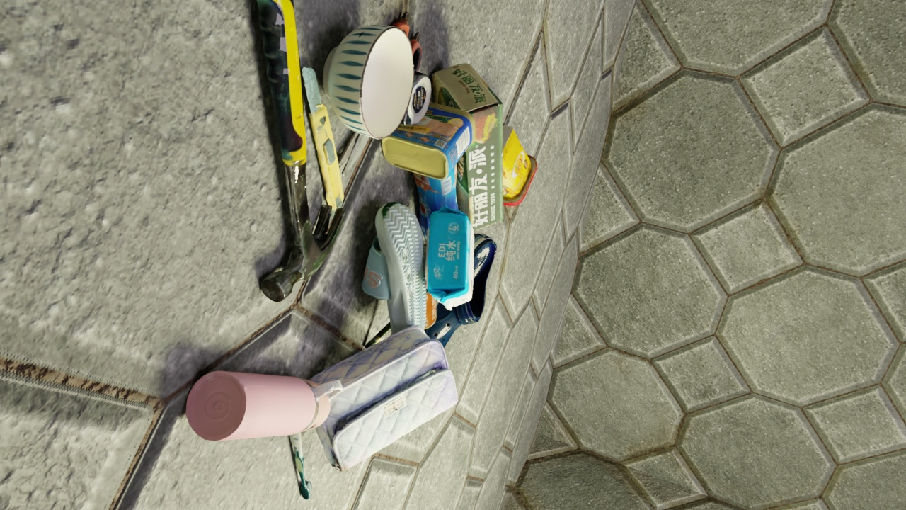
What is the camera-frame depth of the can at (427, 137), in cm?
85.8
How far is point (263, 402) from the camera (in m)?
0.66
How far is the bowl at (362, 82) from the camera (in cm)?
69.2
